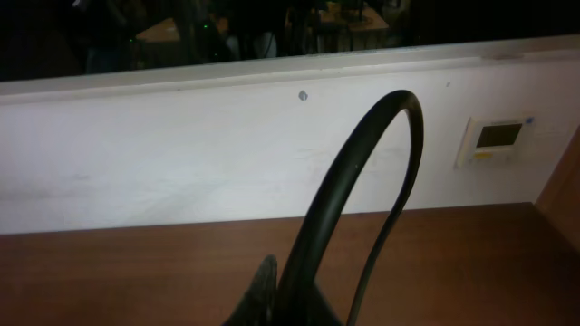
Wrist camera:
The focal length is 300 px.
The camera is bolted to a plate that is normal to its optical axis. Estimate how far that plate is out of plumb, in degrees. 36
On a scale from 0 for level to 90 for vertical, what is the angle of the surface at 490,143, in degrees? 89
